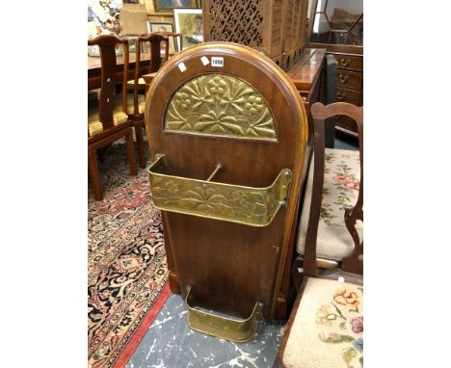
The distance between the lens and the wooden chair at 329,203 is 1.50 m.
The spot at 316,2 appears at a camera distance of 3.12 m.
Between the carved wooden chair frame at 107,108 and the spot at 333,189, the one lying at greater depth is the carved wooden chair frame at 107,108.
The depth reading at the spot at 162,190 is 1.20 m.
